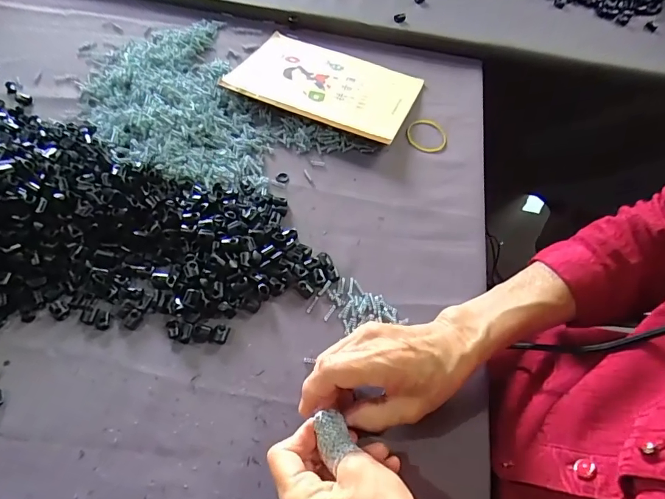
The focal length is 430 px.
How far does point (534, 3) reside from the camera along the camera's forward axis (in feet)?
2.104

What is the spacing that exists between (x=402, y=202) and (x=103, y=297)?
0.291 m

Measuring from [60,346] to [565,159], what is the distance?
0.741 metres

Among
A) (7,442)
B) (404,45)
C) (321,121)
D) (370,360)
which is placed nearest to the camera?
(370,360)

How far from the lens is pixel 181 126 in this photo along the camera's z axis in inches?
17.71

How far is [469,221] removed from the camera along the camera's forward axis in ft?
1.426

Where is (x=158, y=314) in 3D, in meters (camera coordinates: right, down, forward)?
(-0.146, 0.054, 0.361)

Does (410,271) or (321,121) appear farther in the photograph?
(321,121)

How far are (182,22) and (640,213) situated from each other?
1.902 ft

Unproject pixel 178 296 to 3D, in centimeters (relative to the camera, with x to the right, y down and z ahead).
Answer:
(-12.8, 3.9, 35.9)

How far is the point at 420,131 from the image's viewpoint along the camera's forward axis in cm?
50.4

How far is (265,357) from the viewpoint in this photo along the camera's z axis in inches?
13.57

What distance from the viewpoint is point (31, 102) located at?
483mm

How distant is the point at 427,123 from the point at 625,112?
34.3 centimetres

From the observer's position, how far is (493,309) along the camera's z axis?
0.323 m

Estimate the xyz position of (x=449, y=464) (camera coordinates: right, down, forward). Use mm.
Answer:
(86, 158, 316)

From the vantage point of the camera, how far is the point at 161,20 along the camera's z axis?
58.3cm

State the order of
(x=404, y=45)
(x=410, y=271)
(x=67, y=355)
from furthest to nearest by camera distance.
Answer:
(x=404, y=45)
(x=410, y=271)
(x=67, y=355)

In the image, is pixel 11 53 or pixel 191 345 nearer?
pixel 191 345

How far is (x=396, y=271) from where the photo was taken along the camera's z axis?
1.309 ft

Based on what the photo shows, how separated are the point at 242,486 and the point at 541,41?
2.246 ft

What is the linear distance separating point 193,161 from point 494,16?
0.490 metres
